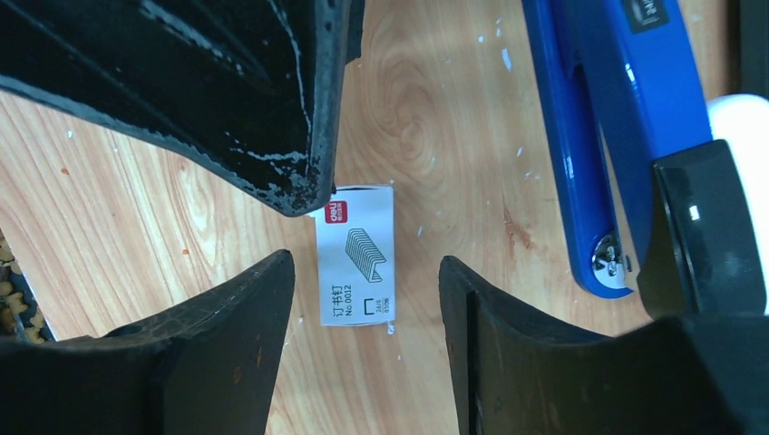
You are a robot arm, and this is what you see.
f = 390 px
Input: How far is the fingertip position from the blue stapler @ [617, 127]?
Output: Around 10.0 centimeters.
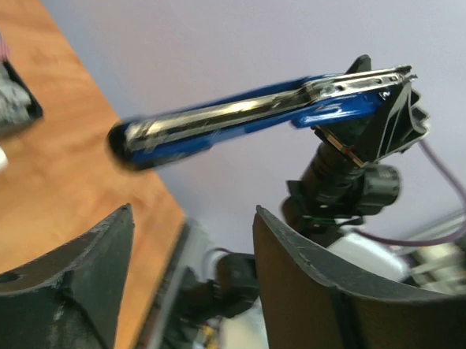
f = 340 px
Input: How far is the fingertip position from the stapler @ [234, 123]?
Output: Around 8.1 centimeters.
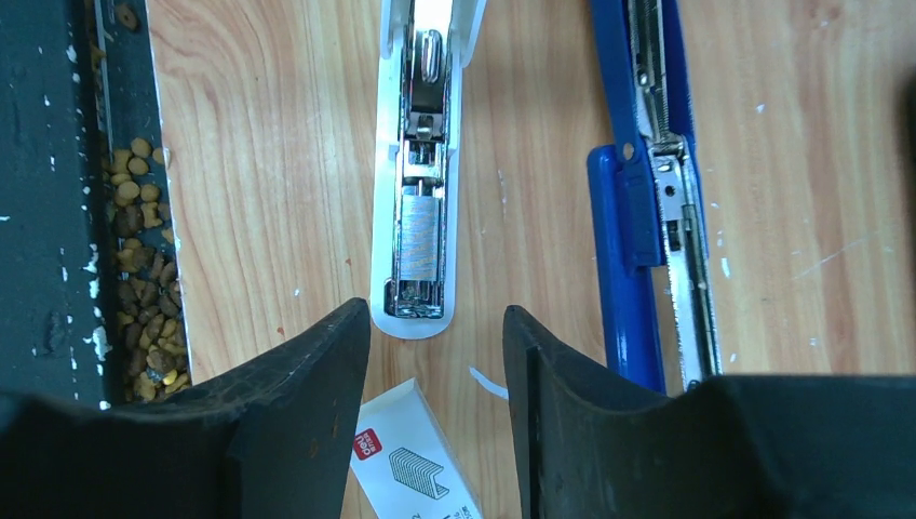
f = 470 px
Input: How far is the fingertip position from the open white stapler @ [421, 162]?
Output: Around 4.8 centimeters.
